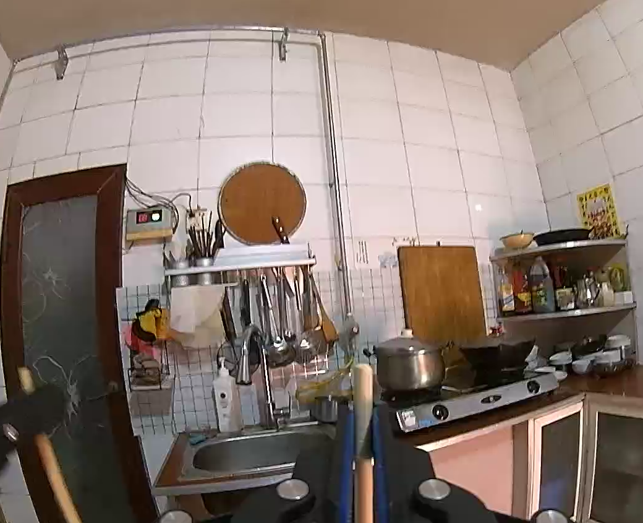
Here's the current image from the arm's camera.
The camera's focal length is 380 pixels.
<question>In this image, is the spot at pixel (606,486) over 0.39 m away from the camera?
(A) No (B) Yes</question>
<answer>(B)</answer>
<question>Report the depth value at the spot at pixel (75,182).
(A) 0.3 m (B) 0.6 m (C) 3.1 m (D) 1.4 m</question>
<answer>(D)</answer>
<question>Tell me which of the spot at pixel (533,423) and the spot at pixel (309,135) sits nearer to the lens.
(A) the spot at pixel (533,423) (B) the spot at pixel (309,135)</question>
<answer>(A)</answer>
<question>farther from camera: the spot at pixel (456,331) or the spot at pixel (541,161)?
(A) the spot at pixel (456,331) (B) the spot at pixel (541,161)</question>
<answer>(B)</answer>
